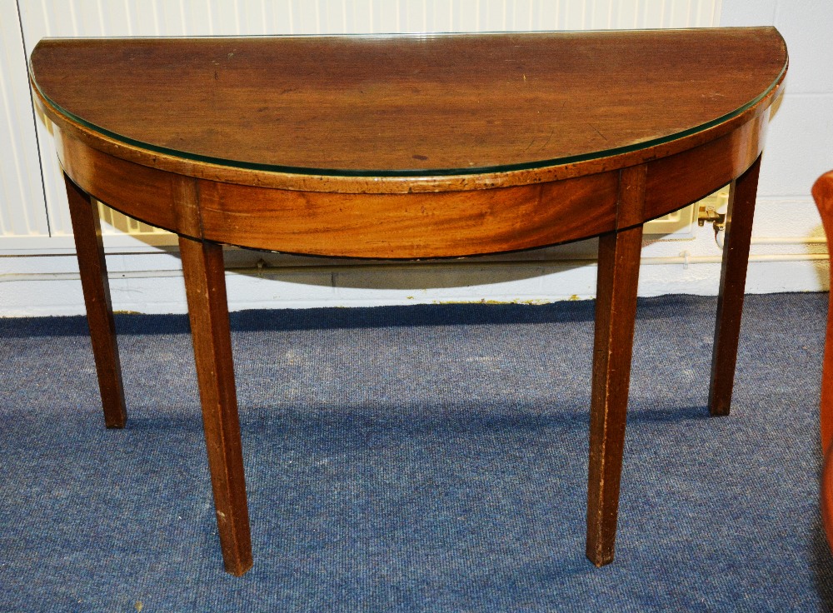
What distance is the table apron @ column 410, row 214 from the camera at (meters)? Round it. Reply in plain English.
The camera is 2.6 meters from the table apron @ column 410, row 214.
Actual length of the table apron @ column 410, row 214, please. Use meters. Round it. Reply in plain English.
About 1.2 meters.
